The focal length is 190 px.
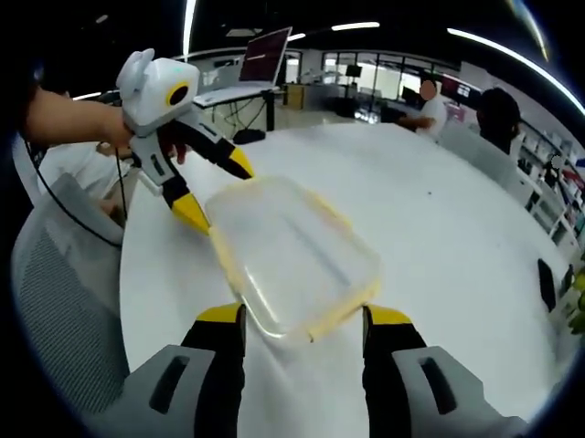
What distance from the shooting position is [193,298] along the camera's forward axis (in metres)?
0.18

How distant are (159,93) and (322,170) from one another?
1.106 ft

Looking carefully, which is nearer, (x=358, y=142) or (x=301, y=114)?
(x=358, y=142)

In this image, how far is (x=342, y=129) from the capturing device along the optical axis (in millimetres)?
675

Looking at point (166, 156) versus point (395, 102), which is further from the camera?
point (395, 102)

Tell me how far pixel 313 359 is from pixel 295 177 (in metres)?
0.31

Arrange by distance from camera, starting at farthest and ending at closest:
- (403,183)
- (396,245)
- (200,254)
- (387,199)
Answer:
(403,183) > (387,199) > (396,245) > (200,254)

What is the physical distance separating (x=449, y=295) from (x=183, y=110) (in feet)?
1.28

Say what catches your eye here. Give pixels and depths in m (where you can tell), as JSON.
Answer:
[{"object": "chair", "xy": [64, 301]}, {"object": "monitor", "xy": [270, 59], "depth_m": 0.498}, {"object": "container", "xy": [288, 255]}]

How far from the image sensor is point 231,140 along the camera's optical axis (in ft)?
1.72

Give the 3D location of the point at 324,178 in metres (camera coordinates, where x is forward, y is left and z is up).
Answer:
(0.370, -0.046, 0.086)

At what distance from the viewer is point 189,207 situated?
15.9 cm

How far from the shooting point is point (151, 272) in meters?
0.19

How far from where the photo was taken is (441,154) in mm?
609

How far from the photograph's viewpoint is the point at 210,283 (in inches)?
7.71

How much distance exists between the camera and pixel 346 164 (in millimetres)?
424

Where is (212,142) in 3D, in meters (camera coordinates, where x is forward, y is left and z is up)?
(0.194, 0.102, 0.092)

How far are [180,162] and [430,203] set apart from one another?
440 millimetres
